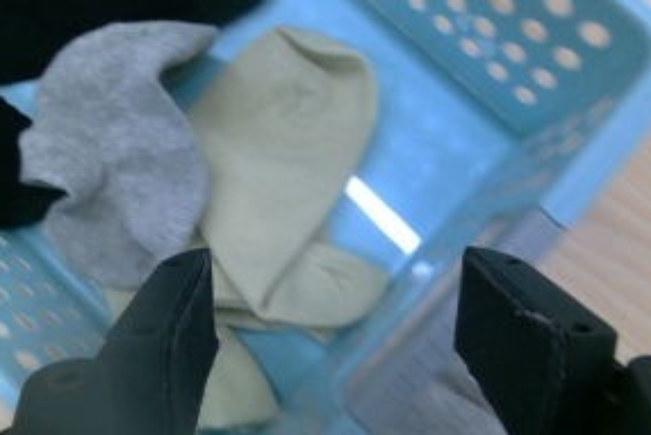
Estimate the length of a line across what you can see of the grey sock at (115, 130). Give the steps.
Actual span ≈ 10.6 cm
Opposite edges: (107, 282), (121, 23)
Span in pixels = √((121 - 107)² + (282 - 23)²) = 259 px
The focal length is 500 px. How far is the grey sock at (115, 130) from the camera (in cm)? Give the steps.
Depth = focal length · actual span / span in pixels = 500 · 10.6 / 259 = 20.5 cm
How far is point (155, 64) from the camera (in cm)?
18.6
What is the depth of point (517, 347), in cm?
7.8
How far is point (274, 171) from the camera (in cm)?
21.6
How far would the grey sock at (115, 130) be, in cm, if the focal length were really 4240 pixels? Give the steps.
Depth = focal length · actual span / span in pixels = 4240 · 10.6 / 259 = 173.5 cm
